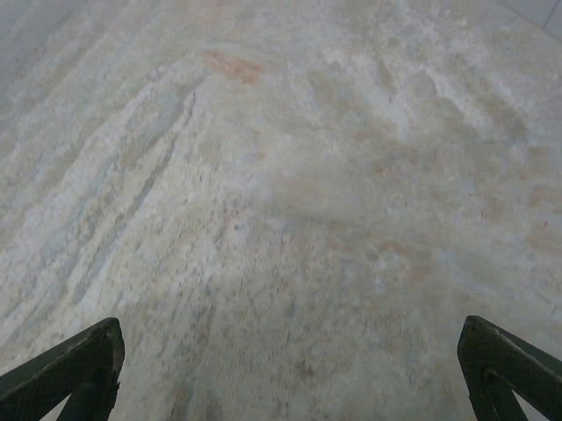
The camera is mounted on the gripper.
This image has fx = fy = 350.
> How far does the point at 331,32 lie from the point of view of this shot? Reply in plain English.
About 0.227 metres from the camera.
> Depth of the point at 285,178 from the viewer? Reply in plain English.
Close to 0.159 metres.
> From where this photo was taken, how far away is the point at 412,32? Reply in plain English.
Maybe 0.216 metres.
> How far back from the lens is the point at 518,369? Reply in plain English.
I'd say 0.070 metres.
> So which is further, the point at 102,93 or the point at 108,296? Reply in plain English.
Farther: the point at 102,93
